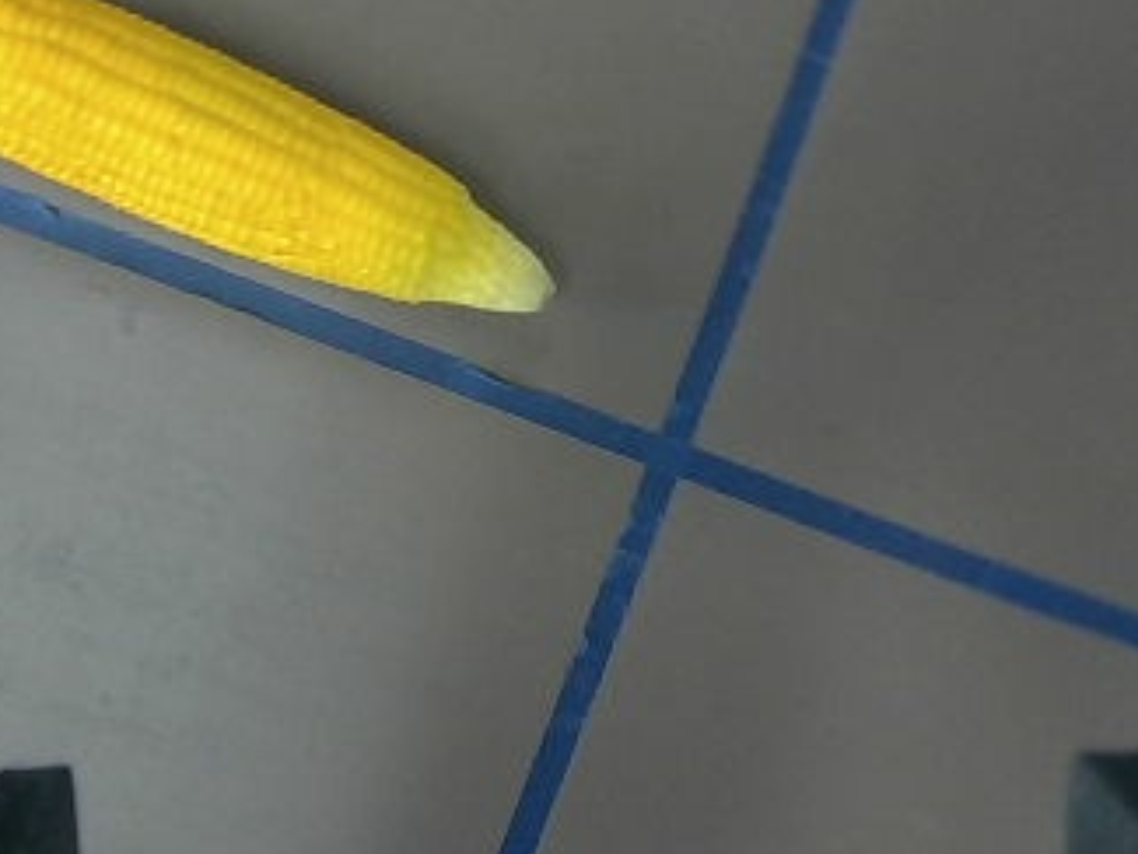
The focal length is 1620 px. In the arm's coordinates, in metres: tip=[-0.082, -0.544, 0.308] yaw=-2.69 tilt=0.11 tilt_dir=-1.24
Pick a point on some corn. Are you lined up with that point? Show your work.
Corn: at (22, 64)
Where the gripper would land: (463, 423)
Offset right in the image ≈ -0.114 m
Offset up in the image ≈ 0.100 m
Image right, in the arm's axes = (cos(yaw), sin(yaw)) = (cos(-2.69), sin(-2.69)) = (-0.900, -0.436)
Image up, in the arm's axes = (-sin(yaw), cos(yaw)) = (0.436, -0.900)
Move = offset right × image right + offset up × image up = -0.114 × (-0.900, -0.436) + 0.100 × (0.436, -0.900) = (0.146, -0.040) m
Goal = tip + move = (-0.082, -0.544) + (0.146, -0.040) = (0.064, -0.584) m
Distance to move = √(0.146² + (-0.040)²) = 0.151 m
Lined up (within 0.02 m)? 0.151 ≥ 0.02, so no
